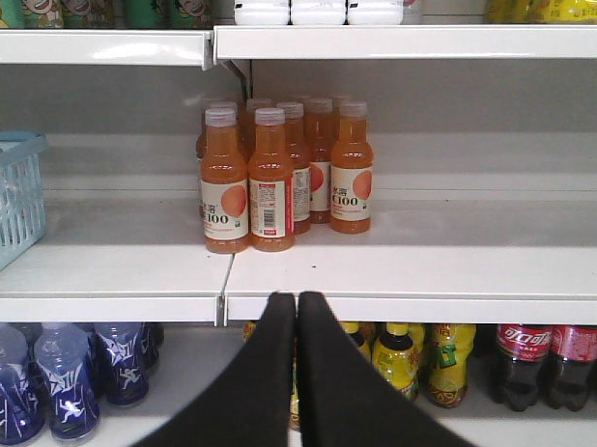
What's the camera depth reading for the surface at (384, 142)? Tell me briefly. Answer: The surface at (384, 142) sits about 0.854 meters away.
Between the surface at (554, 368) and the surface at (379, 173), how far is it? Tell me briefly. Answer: It comes to 0.427 meters.
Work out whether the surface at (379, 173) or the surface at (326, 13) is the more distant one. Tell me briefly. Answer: The surface at (379, 173), I'd say.
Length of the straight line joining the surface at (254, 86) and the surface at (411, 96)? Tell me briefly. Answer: Somewhere around 0.271 meters.
